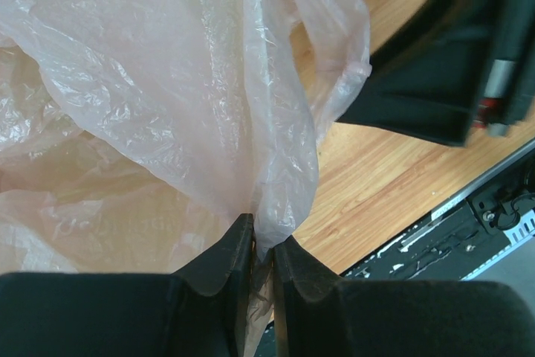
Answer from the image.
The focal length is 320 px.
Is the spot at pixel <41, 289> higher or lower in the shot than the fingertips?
lower
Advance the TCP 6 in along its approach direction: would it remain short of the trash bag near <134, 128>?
no
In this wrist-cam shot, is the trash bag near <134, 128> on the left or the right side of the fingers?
left
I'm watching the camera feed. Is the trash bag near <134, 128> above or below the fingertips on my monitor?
above
